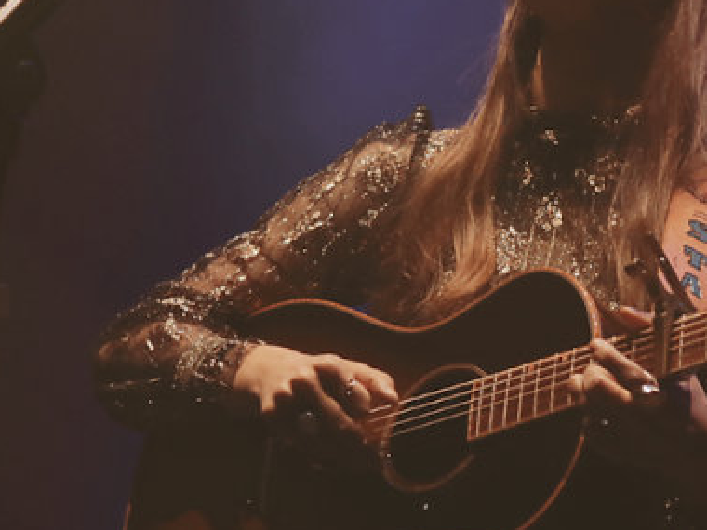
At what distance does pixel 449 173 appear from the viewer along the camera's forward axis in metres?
2.55

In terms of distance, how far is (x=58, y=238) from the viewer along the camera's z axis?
24.1 feet

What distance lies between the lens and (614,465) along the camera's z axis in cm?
184

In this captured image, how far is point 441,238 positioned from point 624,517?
0.76m

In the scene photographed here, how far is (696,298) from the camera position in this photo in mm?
2103

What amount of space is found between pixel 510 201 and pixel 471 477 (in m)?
0.69

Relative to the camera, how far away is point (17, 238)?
24.0 ft

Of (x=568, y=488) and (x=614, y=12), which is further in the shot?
(x=614, y=12)

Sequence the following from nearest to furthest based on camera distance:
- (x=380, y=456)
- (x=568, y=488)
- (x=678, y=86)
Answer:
(x=568, y=488) → (x=380, y=456) → (x=678, y=86)

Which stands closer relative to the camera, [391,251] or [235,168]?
[391,251]

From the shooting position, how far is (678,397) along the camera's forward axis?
176cm

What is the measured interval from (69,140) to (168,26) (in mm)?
825

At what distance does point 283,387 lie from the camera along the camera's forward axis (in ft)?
7.10

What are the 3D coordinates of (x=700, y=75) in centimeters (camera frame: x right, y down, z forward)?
(69, -37, 256)

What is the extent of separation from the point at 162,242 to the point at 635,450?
19.4 feet

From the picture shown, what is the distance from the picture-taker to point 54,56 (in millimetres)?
6860

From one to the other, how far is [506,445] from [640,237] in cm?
44

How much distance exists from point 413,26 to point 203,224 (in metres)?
1.65

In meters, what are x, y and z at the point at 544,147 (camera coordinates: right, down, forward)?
(0.38, -0.23, 2.56)

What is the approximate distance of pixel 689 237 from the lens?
2.22 m

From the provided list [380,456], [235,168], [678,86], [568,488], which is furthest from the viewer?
[235,168]

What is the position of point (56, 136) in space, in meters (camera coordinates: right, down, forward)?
(-1.62, -0.70, 7.08)
